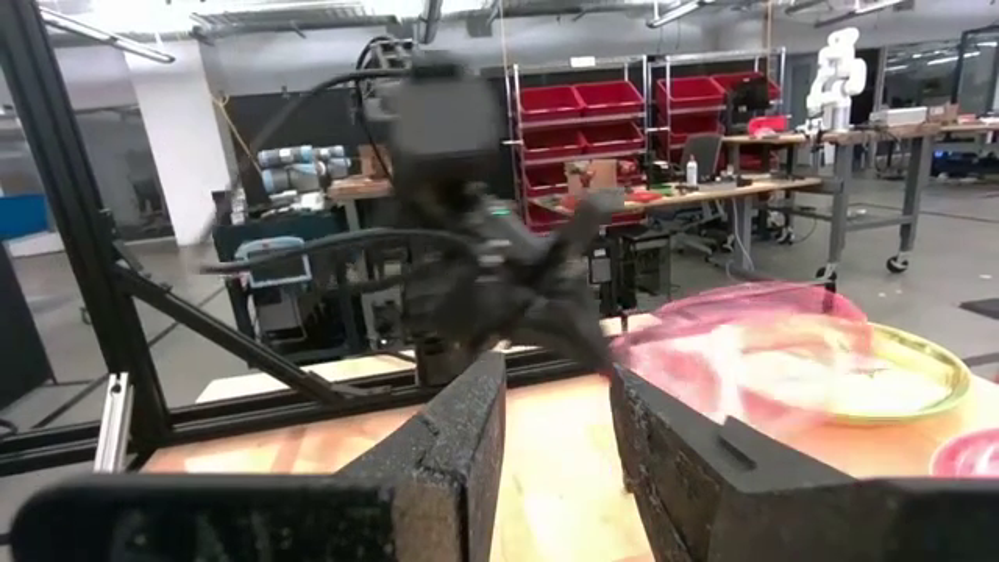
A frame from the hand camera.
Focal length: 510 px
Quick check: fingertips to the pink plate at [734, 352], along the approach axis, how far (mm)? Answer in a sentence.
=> The axial distance from the jaws to the pink plate at [734, 352] is 246 millimetres.
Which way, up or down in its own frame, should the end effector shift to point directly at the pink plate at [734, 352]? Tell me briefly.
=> It's down in the gripper's frame.
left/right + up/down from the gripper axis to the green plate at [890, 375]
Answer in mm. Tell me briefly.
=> Move the gripper 255 millimetres right and 123 millimetres down.
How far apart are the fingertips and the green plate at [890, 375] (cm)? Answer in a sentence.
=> The gap between the jaw tips and the green plate at [890, 375] is about 34.8 centimetres.
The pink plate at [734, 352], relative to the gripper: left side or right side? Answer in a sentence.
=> With respect to the fingers, the pink plate at [734, 352] is located on the right.
